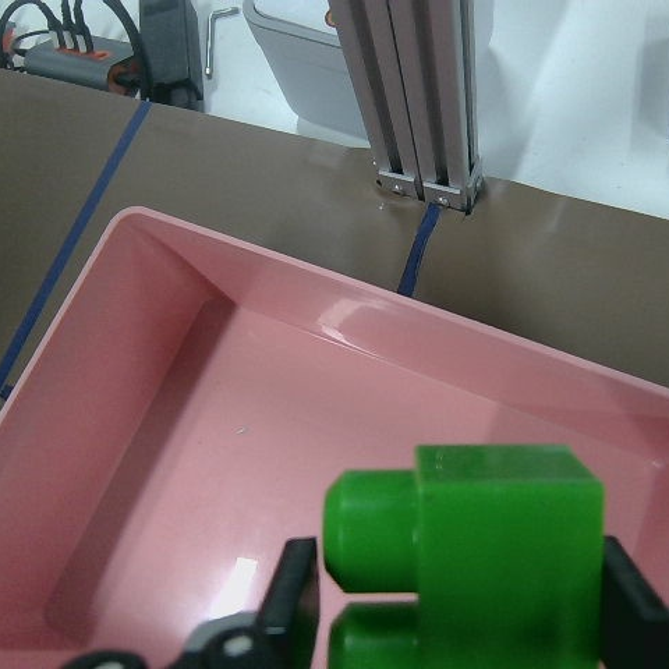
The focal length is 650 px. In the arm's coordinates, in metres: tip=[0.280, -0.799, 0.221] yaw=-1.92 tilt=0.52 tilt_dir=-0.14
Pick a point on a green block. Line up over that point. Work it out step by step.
Green block: at (489, 530)
Spot straight below the gripper: (449, 567)
Error right in the picture: about 0.011 m
Error up in the picture: about 0.006 m
Picture right, in the arm's axes = (cos(yaw), sin(yaw)) = (cos(-1.92), sin(-1.92)) = (-0.342, -0.940)
Picture up, in the arm's axes = (-sin(yaw), cos(yaw)) = (0.940, -0.342)
Move = error right * picture right + error up * picture up = 0.011 * (-0.342, -0.940) + 0.006 * (0.940, -0.342) = (0.002, -0.012) m
Target = tip + move = (0.280, -0.799) + (0.002, -0.012) = (0.282, -0.811) m
Distance to move = sqrt(0.002^2 + (-0.012)^2) = 0.012 m
Lined up before the move (within 0.02 m)? 0.012 < 0.02, so yes
